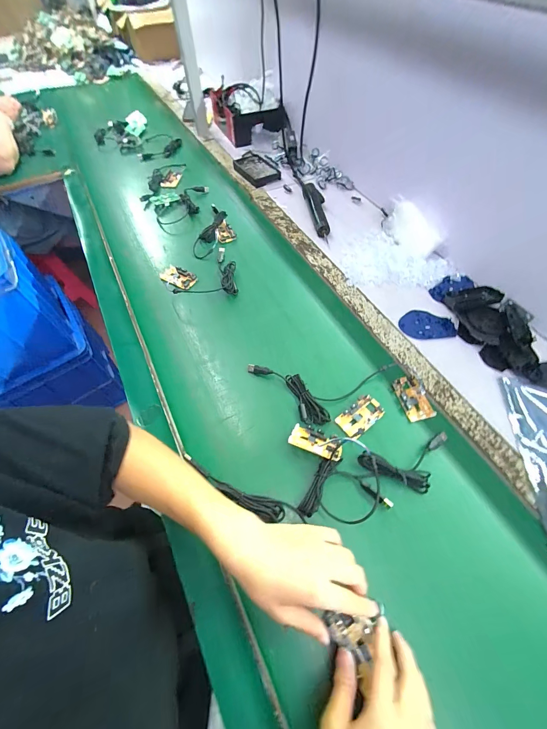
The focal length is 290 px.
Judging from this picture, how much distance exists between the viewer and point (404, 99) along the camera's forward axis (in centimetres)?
87.2

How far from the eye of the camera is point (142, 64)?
1.79m

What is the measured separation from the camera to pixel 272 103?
103.3 centimetres

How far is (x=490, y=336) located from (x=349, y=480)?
1.283 ft

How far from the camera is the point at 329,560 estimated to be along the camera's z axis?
0.31 meters

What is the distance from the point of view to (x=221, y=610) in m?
0.36

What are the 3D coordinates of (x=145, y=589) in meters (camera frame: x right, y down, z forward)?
(-0.145, 0.256, 0.328)

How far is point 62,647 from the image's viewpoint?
0.20 meters

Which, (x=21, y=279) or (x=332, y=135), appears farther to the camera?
(x=332, y=135)

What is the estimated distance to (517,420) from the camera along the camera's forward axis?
481 mm

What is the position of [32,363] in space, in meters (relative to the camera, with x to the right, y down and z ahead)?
(-0.814, -0.002, 0.972)

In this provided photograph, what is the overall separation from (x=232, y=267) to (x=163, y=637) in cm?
62.9

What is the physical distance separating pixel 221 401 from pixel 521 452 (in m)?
0.49

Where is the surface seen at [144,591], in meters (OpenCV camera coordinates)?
(-0.144, 0.254, 0.322)

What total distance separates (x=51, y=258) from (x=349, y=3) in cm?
163.3

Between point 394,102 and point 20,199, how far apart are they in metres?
1.29

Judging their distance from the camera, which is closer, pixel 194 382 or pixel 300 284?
pixel 194 382

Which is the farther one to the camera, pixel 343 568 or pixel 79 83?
pixel 79 83

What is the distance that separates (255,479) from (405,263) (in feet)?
1.92

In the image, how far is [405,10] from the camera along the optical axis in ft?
2.23

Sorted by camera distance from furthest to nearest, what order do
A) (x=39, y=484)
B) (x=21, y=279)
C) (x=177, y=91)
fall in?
(x=177, y=91) → (x=21, y=279) → (x=39, y=484)

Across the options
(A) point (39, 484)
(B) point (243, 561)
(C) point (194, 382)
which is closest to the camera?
(A) point (39, 484)

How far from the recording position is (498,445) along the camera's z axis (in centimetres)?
46.2
